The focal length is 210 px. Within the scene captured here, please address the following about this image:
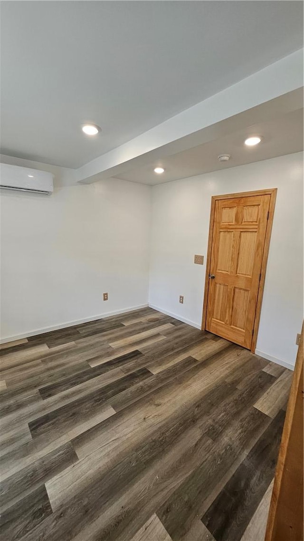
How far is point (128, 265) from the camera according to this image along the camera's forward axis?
402 cm

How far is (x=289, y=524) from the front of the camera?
0.70 meters

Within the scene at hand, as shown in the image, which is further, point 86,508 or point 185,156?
point 185,156

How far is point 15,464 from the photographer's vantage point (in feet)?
4.57

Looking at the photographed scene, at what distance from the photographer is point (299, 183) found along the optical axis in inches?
90.1

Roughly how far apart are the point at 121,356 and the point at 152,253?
2209 millimetres

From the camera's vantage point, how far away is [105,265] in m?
3.69

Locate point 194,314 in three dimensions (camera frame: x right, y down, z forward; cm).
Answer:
(72, 73, 354)

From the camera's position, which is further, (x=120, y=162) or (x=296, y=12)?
(x=120, y=162)

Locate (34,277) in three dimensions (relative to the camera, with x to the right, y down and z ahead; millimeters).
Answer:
(-1652, 97, 2986)

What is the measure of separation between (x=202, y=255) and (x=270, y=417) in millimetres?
2134

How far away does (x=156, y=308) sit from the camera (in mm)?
4293

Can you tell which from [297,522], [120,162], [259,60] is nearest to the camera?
[297,522]

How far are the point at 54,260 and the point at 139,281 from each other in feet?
5.60

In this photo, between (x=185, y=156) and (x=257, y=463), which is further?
(x=185, y=156)

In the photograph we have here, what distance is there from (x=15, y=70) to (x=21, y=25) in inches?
13.0

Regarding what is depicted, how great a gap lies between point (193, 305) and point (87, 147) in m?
2.68

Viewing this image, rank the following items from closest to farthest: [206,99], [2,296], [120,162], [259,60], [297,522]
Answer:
[297,522] < [259,60] < [206,99] < [120,162] < [2,296]

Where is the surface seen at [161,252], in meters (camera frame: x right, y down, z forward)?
(0.18, -0.35, 4.06)

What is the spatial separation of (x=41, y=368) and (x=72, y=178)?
255 cm

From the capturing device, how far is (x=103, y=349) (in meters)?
2.79

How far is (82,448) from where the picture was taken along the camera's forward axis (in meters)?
1.51

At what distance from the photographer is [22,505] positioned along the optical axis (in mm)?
1188
